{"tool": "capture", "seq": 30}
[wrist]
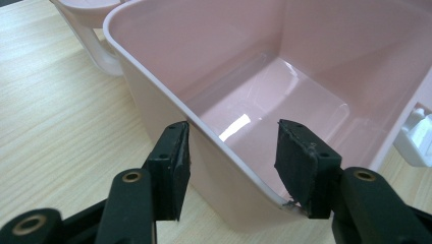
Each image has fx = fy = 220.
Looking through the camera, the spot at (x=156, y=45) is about 16.8 cm away.
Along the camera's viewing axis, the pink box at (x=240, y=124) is 24.5 cm out.
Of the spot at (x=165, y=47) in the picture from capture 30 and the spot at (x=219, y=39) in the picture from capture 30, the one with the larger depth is the spot at (x=219, y=39) in the picture from capture 30.
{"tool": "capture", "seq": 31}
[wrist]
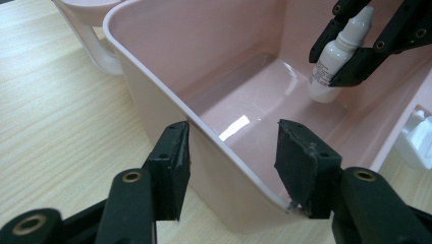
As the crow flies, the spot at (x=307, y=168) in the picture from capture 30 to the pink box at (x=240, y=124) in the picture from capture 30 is 17.3 cm.
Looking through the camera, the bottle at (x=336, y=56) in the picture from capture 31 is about 17.9 cm away.
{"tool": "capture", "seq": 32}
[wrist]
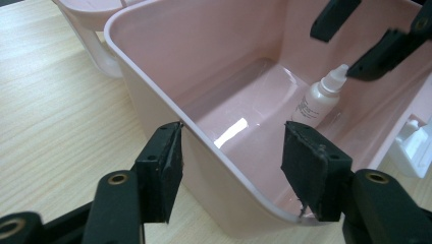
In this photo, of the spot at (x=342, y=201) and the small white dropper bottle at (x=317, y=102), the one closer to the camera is the spot at (x=342, y=201).
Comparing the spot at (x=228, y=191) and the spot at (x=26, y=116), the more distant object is the spot at (x=26, y=116).
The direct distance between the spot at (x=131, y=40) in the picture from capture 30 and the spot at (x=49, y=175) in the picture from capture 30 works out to 15.2 cm.
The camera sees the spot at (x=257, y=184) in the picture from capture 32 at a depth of 21.5 cm.
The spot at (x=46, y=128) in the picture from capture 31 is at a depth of 22.3 cm.
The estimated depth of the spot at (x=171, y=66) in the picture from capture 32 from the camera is 19.6 cm.
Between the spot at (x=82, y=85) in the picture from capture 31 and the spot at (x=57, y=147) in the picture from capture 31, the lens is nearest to the spot at (x=57, y=147) in the picture from capture 31.
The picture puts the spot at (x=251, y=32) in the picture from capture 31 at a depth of 25.4 cm.
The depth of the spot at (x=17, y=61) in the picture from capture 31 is 26.6 cm.
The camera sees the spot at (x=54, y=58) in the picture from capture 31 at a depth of 27.4 cm.
